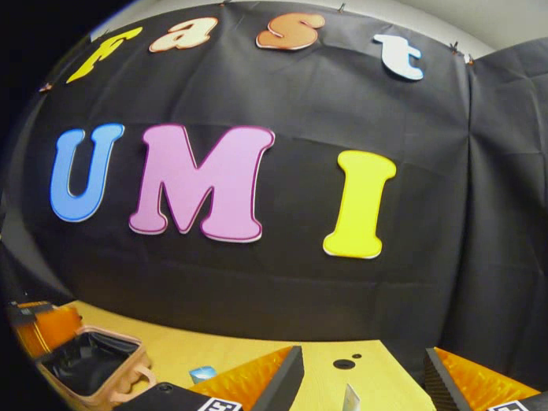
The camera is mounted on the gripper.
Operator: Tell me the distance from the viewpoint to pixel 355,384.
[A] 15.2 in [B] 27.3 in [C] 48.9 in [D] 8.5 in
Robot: A
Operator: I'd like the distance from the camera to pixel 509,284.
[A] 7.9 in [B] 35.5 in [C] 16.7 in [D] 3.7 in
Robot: C
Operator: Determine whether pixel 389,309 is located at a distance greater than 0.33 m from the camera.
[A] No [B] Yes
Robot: B
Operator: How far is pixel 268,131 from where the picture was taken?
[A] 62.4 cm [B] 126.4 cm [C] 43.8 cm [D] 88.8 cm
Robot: A
